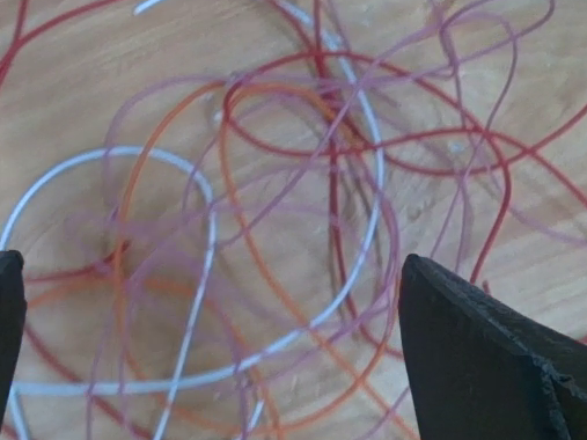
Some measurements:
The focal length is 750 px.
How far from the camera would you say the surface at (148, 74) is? Maybe 24.4 centimeters.
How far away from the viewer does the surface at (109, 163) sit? Looks like 24.2 centimeters.
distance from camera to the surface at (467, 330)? I'd say 11.4 centimeters.
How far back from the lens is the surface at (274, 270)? 25.2 centimeters.
